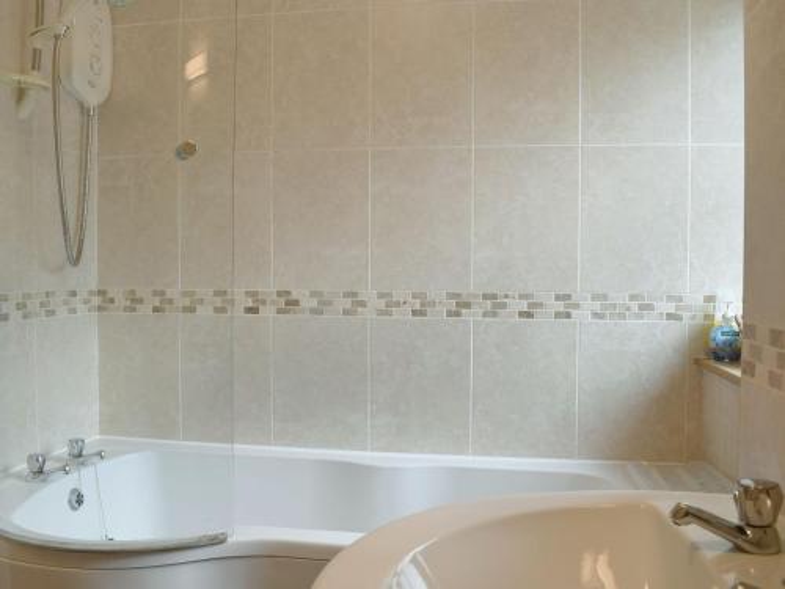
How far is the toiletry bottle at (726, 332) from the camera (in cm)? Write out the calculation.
Opposite edges: (725, 303), (723, 362)
Physical size ≈ 18.5 cm
Apparent size = √((725 - 723)² + (362 - 303)²) = 59 px
Focal length ≈ 640 px
Distance from the camera = focal length · physical size / apparent size = 640 · 18.5 / 59 = 200.7 cm
